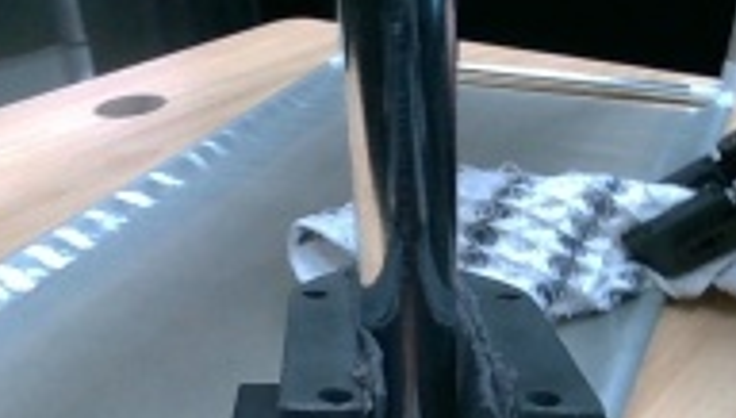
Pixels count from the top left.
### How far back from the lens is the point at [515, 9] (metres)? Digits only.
1.306

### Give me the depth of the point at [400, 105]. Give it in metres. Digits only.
0.085

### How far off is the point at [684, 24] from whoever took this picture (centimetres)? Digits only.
113.5

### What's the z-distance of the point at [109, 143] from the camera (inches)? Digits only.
20.7

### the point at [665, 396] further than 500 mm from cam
no

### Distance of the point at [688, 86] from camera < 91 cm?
yes

